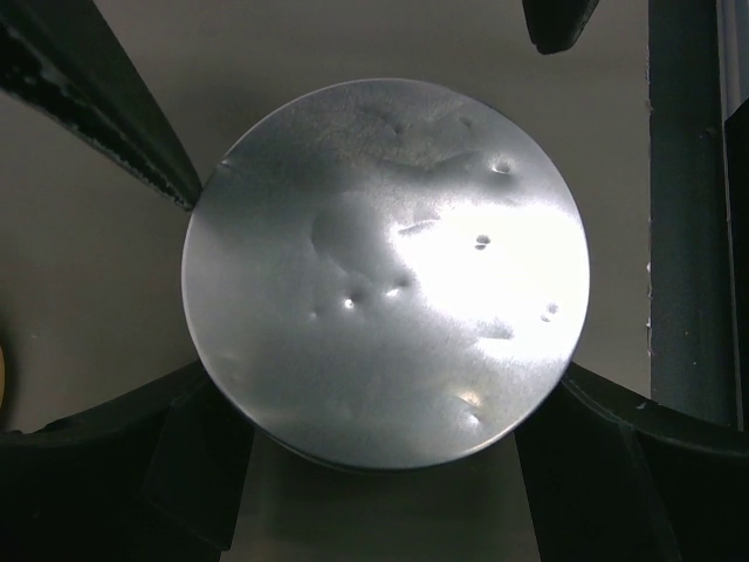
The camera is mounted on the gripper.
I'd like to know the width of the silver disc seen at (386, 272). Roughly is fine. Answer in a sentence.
The real width of the silver disc seen at (386, 272) is roughly 0.08m.

